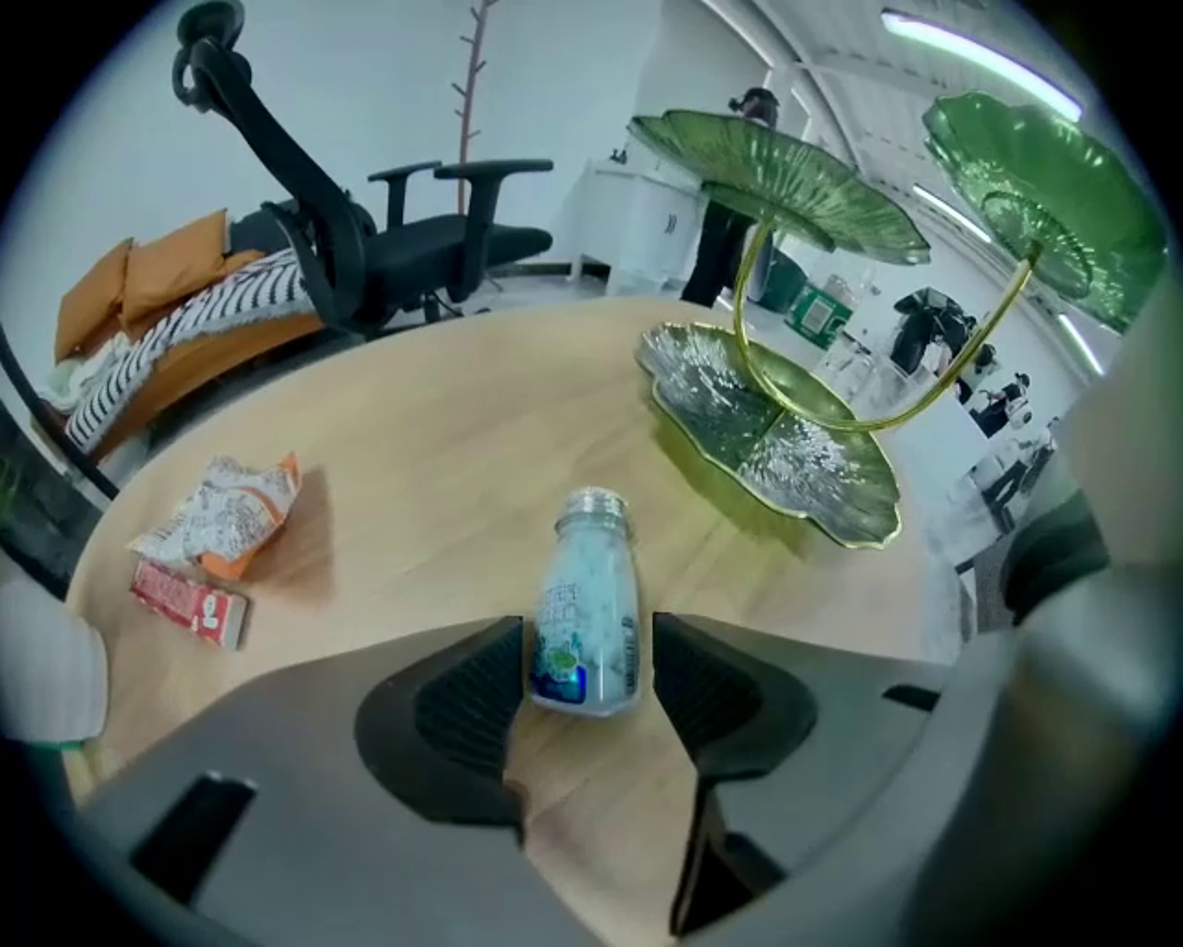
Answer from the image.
estimated width of the bottle ... 3.7 cm
